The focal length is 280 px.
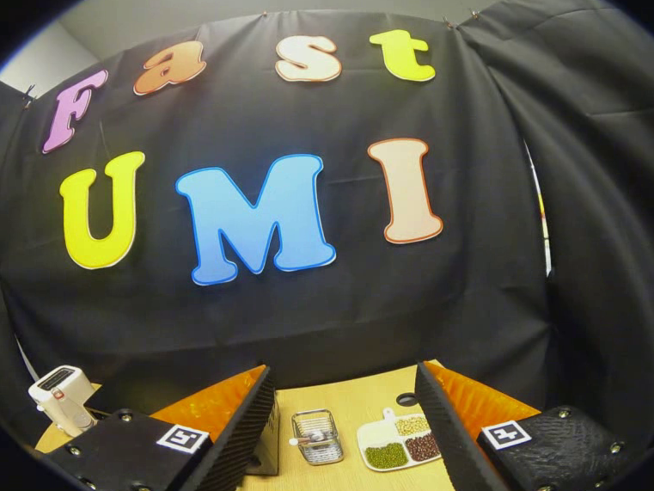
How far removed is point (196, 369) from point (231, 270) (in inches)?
12.50

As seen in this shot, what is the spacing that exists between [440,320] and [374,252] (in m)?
0.288

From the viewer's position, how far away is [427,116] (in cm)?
68.4

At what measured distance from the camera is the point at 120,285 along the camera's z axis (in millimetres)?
549

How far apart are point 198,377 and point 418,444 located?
55.4 centimetres

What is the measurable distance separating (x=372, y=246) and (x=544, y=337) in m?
0.657

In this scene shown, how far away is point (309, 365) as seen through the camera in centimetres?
62.9

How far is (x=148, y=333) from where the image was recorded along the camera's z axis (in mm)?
564

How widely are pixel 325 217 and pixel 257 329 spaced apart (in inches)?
13.48

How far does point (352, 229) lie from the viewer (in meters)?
0.656

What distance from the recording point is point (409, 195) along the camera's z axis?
2.216 ft

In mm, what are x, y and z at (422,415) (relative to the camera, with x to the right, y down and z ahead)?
(184, 379, 419)

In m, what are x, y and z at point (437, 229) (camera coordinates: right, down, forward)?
(0.290, -0.051, 0.686)

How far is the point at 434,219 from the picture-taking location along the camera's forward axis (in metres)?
0.685

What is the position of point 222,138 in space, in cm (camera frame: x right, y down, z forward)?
(-26.0, -30.1, 59.7)

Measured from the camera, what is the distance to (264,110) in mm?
614

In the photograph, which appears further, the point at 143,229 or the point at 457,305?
the point at 457,305

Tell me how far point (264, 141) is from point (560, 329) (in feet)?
3.462

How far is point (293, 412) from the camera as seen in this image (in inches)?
20.14
